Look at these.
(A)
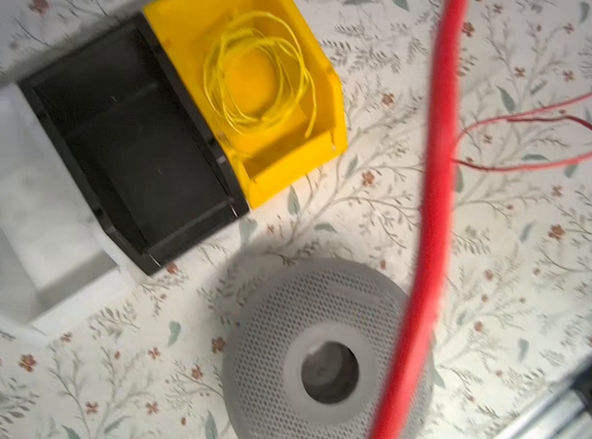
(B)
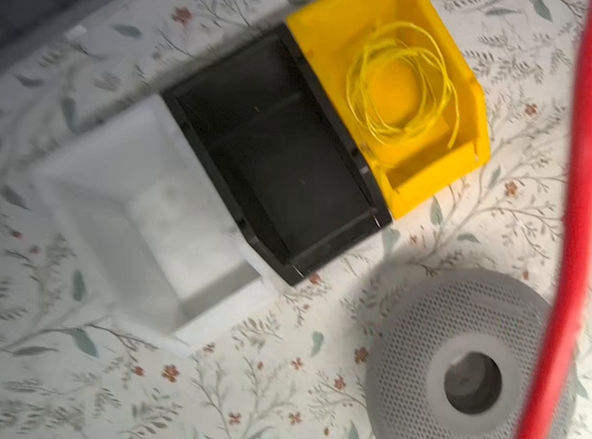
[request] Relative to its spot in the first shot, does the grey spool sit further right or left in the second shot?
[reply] right
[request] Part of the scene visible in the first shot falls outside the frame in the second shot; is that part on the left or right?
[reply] right
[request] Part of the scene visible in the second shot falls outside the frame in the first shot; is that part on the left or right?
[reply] left
